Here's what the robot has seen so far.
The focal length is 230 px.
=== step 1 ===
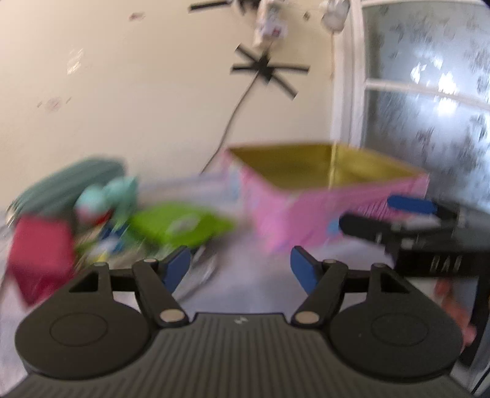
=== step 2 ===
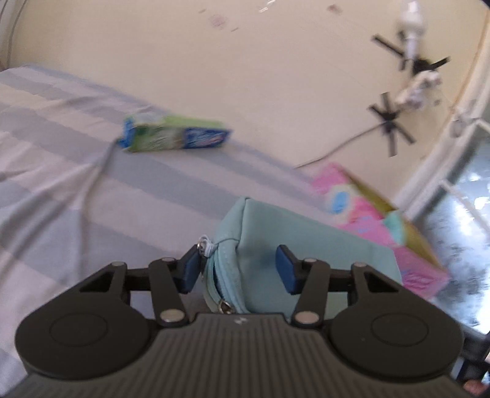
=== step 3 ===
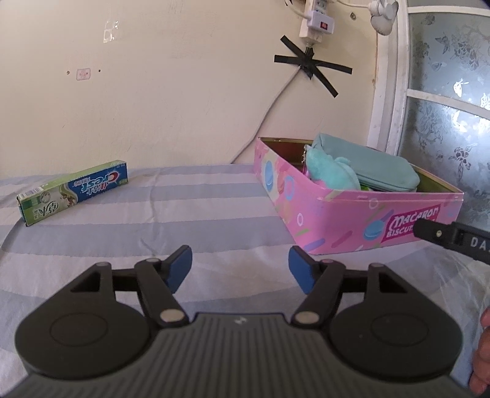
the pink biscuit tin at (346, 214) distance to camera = 0.195 meters
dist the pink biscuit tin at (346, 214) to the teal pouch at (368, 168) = 0.186 meters
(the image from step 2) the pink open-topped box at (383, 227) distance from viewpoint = 0.281 meters
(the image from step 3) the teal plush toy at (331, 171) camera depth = 0.209 meters
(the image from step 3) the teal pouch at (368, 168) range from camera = 0.330 meters
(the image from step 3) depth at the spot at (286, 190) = 0.265 meters
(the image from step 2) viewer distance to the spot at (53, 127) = 0.207 meters
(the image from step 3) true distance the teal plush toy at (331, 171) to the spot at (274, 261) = 0.103 meters
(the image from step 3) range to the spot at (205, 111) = 0.422 meters
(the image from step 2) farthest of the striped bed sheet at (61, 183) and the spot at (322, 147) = the spot at (322, 147)
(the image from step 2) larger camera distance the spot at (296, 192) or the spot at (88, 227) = the spot at (296, 192)
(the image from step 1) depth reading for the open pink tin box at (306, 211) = 0.257 meters
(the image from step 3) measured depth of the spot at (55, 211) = 0.245 meters
